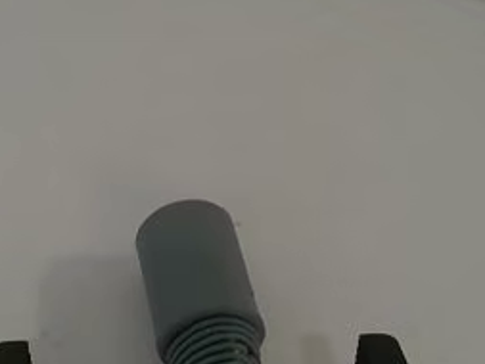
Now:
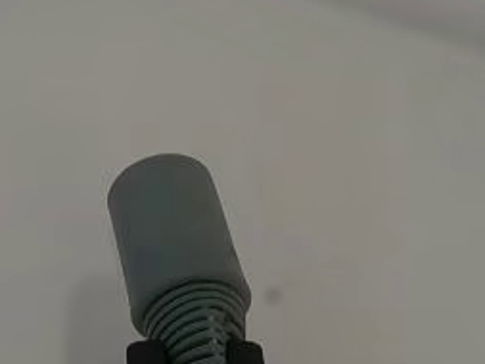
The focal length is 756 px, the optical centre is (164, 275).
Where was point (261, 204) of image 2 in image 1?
[205, 129]
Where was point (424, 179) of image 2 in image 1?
[372, 105]
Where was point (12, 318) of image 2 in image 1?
out of view
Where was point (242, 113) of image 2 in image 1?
[188, 40]
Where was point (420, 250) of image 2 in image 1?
[366, 174]
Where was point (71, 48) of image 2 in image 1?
out of view
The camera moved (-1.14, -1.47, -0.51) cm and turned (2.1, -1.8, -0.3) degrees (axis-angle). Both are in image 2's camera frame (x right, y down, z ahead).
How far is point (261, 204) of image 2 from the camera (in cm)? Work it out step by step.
In image 1: (205, 129)
Lens distortion: small
Without the rotation = (205, 129) rotated by (-2.1, 1.8, 0.3) degrees = (229, 158)
Disparity in y = 158 - 204 = -46 px
Pixels from centre = 158 - 275 = -117 px
Depth = (focal length * move down - pixels from centre * move ahead) / disparity = (756 * (-1.47) - (-117) * (-0.51)) / (-46) = (-1111.32 - 59.67) / (-46) = -1170.99 / (-46) = 25.5 cm
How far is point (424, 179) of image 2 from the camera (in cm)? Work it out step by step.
In image 1: (372, 105)
Lens distortion: small
Without the rotation = (372, 105) rotated by (-2.1, 1.8, 0.3) degrees = (397, 134)
Disparity in y = 134 - 179 = -45 px
Pixels from centre = 134 - 275 = -141 px
Depth = (focal length * move down - pixels from centre * move ahead) / disparity = (756 * (-1.47) - (-141) * (-0.51)) / (-45) = (-1111.32 - 71.91) / (-45) = -1183.23 / (-45) = 26.3 cm
